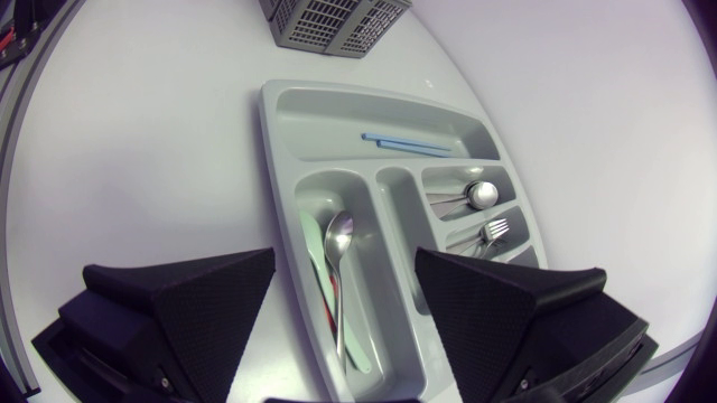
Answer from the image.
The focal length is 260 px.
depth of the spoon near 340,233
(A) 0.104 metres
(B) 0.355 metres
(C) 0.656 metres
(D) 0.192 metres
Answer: D
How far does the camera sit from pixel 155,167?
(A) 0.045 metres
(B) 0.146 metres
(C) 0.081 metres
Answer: B
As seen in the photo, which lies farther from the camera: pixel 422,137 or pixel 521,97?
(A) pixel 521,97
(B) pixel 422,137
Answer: A
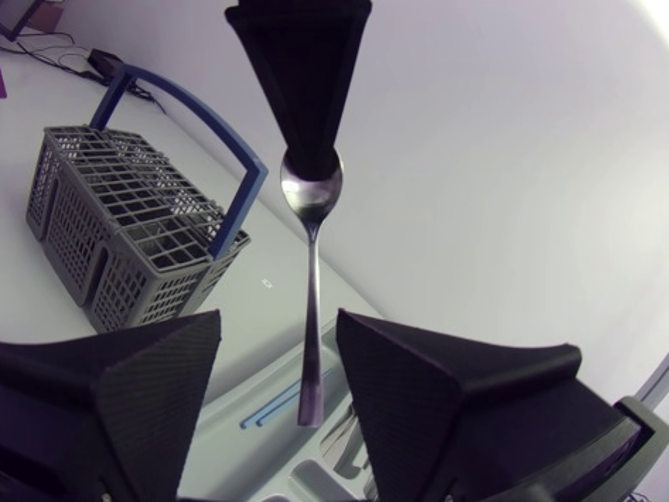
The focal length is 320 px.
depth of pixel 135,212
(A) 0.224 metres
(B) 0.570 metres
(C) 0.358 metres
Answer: A
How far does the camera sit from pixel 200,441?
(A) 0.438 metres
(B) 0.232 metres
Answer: B
